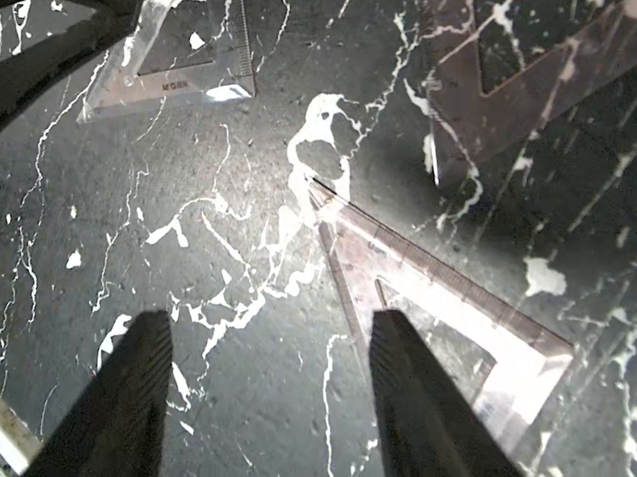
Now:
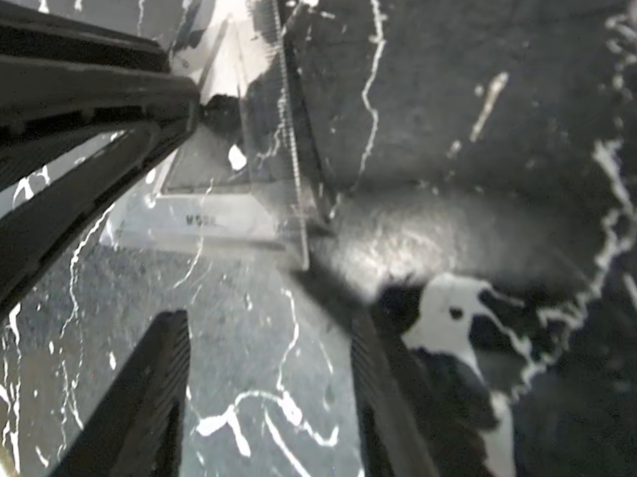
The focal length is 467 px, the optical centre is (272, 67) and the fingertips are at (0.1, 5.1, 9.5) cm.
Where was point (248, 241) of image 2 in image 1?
[199, 96]
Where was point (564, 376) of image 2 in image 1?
[375, 137]
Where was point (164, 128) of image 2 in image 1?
[118, 17]
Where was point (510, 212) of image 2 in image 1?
[355, 54]
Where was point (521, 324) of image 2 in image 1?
[357, 114]
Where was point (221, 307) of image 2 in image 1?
[174, 147]
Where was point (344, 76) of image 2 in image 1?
out of view
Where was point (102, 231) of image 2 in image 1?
[79, 111]
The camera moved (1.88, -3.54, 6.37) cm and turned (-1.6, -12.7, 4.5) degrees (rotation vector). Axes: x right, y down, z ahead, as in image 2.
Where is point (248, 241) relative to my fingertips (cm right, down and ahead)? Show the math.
Match in image 1: (199, 96)
Lens distortion: small
Without the rotation = (199, 96) rotated by (1.6, 12.7, -4.5) degrees = (305, 84)
Parallax in y = 84 - 241 = -157 px
Pixels from centre = 84 - 67 = 17 px
Depth = (focal length · move down - pixels from centre · move ahead) / parallax = (467 · (-3.54) - 17 · 6.37) / (-157) = (-1653.18 - 108.29) / (-157) = -1761.47 / (-157) = 11.2 cm
Right of the camera ≈ -0.6 cm
Down from the camera ≈ 3.9 cm
Offset = (right, down, depth) - fingertips = (-0.6, 3.9, 11.2) - (0.1, 5.1, 9.5) = (-0.7, -1.2, 1.7) cm
Would closing now pinch that exact spot? no
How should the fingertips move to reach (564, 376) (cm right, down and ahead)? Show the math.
Match in image 1: (375, 137)
Lens distortion: small
Without the rotation = (375, 137) rotated by (1.6, 12.7, -4.5) degrees = (496, 116)
Parallax in y = 116 - 376 = -260 px
Pixels from centre = 116 - 67 = 49 px
Depth = (focal length · move down - pixels from centre · move ahead) / parallax = (467 · (-3.54) - 49 · 6.37) / (-260) = (-1653.18 - 312.13) / (-260) = -1965.31 / (-260) = 7.6 cm
Right of the camera ≈ 4.7 cm
Down from the camera ≈ 4.7 cm
Offset = (right, down, depth) - fingertips = (4.7, 4.7, 7.6) - (0.1, 5.1, 9.5) = (4.6, -0.4, -1.9) cm
Would closing now pinch that exact spot? maybe
